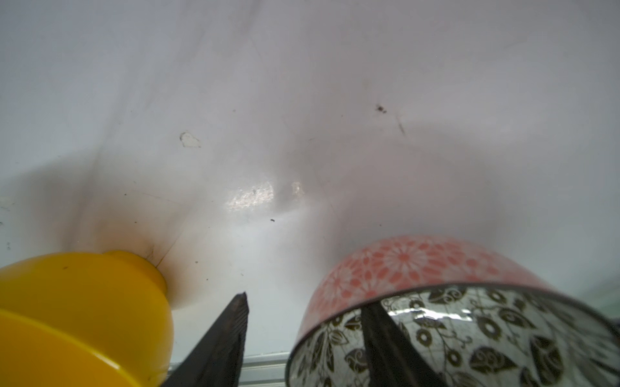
Prompt: Does the leaf-print bowl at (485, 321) lie closer than 2.2 inches to the tips of the claw? Yes or no?
Response: no

